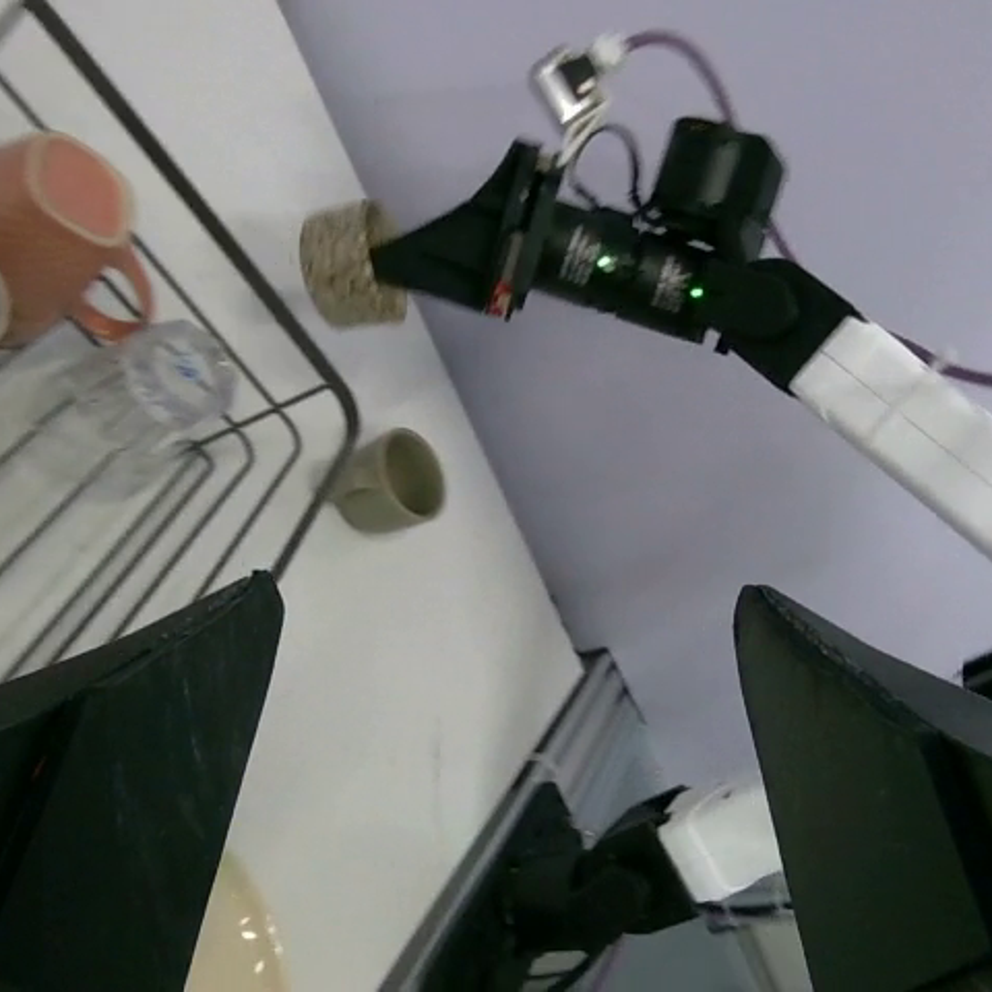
Viewed in portrait after an anticlockwise quarter-turn, does the rack located at x=13, y=569 lie toward the bottom or top? bottom
From the camera's view, to sweep the brown mug located at x=40, y=201 away from the gripper, do you sweep to the right? no
